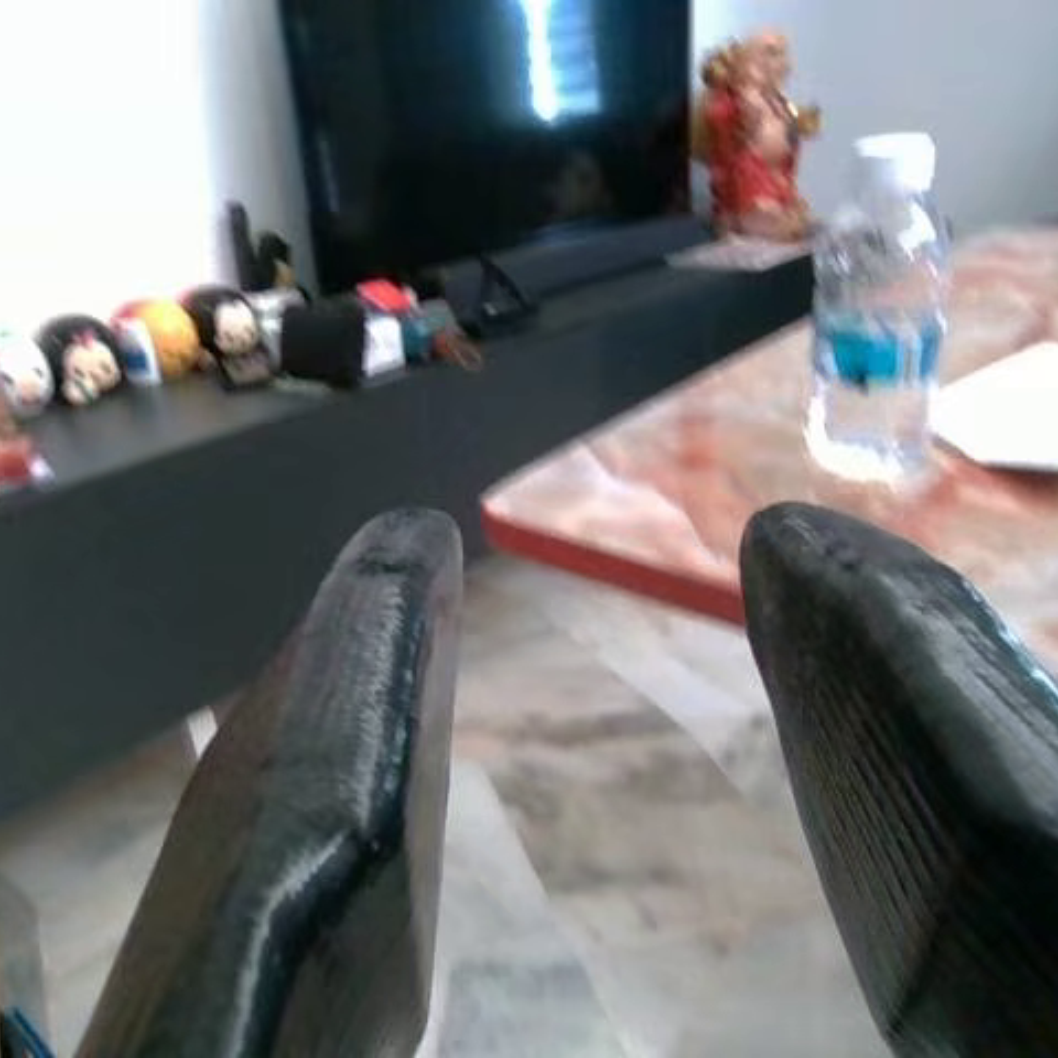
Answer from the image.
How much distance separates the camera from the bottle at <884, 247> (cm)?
36
